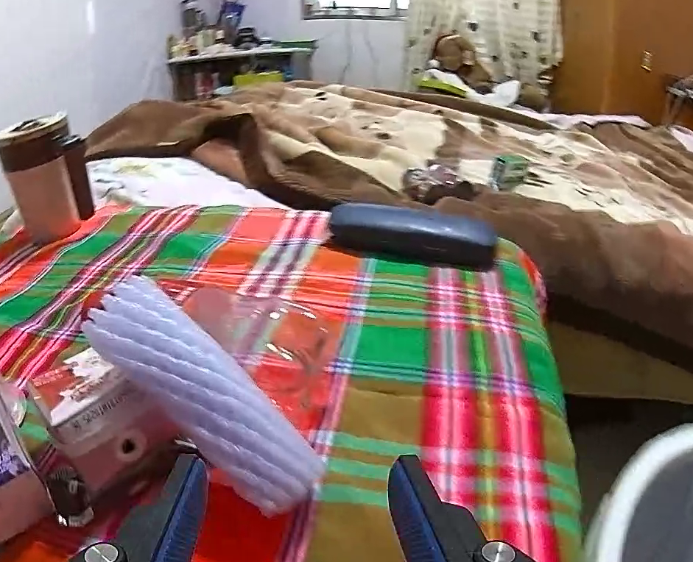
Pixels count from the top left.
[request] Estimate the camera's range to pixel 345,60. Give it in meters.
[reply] 2.53 m.
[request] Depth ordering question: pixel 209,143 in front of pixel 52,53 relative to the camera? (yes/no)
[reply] Yes.
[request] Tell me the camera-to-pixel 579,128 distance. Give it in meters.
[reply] 1.62 m.
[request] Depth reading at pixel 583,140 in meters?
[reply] 1.38 m.
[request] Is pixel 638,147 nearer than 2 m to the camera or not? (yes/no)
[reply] Yes.
